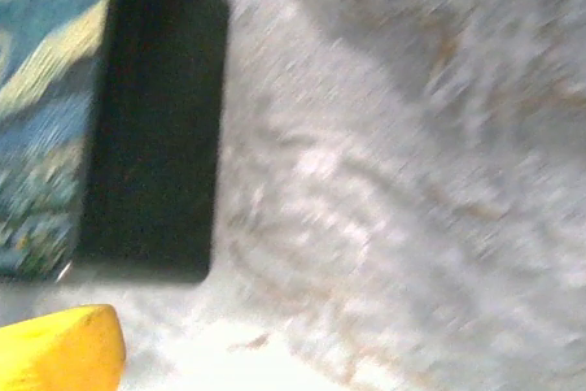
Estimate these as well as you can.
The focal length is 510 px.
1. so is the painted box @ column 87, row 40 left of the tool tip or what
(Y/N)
Y
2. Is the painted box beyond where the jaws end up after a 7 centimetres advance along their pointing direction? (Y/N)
Y
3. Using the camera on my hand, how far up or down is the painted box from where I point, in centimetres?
up by 1.7
